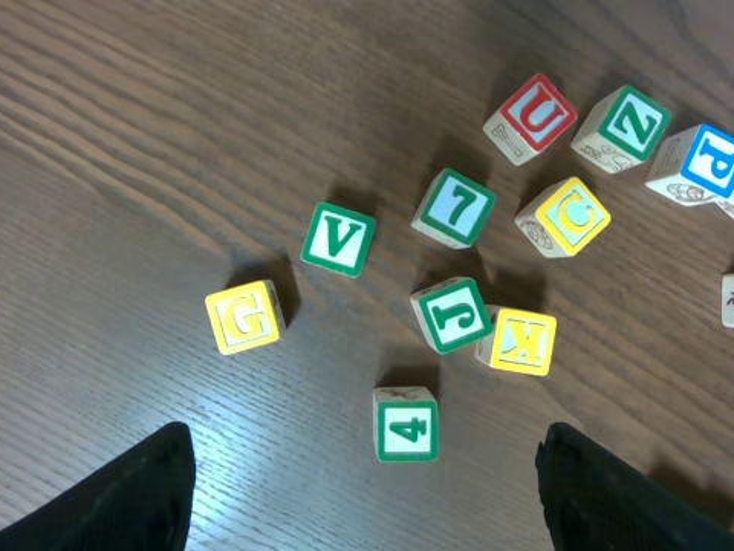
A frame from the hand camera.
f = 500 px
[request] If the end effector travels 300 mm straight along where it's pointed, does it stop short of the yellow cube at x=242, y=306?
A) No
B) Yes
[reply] A
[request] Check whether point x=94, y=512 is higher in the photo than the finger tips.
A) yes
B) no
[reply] B
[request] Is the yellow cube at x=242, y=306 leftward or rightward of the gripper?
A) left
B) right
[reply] A
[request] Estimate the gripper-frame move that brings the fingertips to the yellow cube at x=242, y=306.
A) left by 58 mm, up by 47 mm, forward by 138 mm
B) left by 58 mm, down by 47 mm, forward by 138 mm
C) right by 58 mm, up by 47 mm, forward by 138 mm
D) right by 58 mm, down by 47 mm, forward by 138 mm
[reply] B
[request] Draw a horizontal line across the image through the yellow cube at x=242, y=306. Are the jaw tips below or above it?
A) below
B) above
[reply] A
